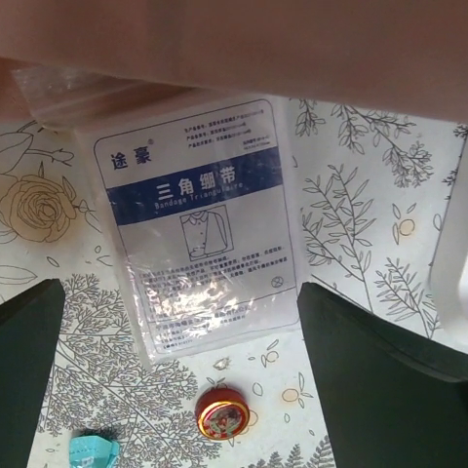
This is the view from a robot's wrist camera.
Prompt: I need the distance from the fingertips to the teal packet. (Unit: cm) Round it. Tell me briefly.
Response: 11 cm in a straight line.

